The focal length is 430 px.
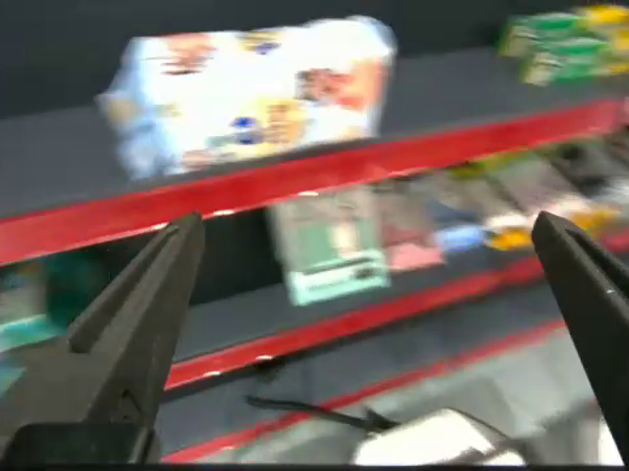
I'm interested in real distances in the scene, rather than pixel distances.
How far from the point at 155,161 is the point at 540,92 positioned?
1.423 feet

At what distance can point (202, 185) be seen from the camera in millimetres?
401

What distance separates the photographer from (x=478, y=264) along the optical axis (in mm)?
836

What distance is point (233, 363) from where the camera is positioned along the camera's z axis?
715 mm

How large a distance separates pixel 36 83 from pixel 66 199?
0.593 feet

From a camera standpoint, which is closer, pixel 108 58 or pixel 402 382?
pixel 108 58

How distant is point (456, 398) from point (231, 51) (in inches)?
41.65

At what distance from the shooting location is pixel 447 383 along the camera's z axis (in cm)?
113.2

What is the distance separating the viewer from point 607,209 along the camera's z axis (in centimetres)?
90.1

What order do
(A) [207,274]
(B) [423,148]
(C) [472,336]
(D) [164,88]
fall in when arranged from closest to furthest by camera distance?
(D) [164,88] < (B) [423,148] < (A) [207,274] < (C) [472,336]

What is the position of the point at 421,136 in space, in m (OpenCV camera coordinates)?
(0.112, -0.103, 0.445)

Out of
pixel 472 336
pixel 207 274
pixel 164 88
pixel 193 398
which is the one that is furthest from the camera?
pixel 472 336

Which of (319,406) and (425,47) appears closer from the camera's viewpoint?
(425,47)

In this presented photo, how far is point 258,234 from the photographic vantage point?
84.1cm

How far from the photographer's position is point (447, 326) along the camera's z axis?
1.124m

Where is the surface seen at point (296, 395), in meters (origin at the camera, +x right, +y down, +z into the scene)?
(-0.039, 0.377, 1.010)

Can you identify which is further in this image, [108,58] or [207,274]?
[207,274]

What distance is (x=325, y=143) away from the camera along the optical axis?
425mm

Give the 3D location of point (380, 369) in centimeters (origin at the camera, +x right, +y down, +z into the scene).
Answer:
(16.6, 33.4, 105.7)

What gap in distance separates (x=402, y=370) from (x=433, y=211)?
1.437 ft

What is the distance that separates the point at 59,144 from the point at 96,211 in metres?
0.092

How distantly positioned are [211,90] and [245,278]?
0.481 meters

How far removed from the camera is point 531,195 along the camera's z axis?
878mm
